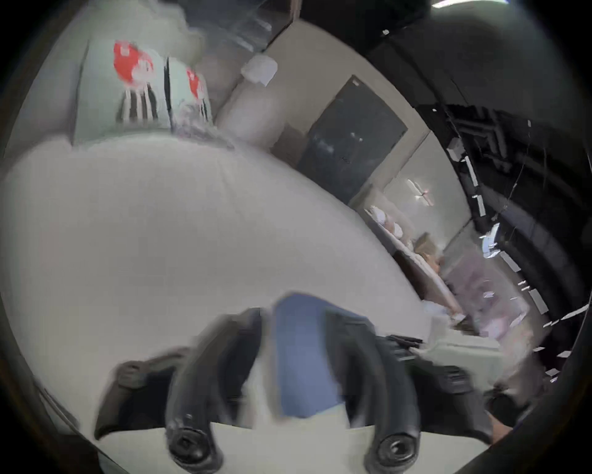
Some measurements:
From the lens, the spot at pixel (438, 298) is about 69.7 in away.
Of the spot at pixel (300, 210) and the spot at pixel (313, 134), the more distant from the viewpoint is the spot at pixel (313, 134).
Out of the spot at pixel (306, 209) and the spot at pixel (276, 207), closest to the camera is the spot at pixel (276, 207).
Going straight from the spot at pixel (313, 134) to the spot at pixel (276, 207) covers 102.2 in.
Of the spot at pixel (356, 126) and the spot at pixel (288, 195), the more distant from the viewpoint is the spot at pixel (356, 126).
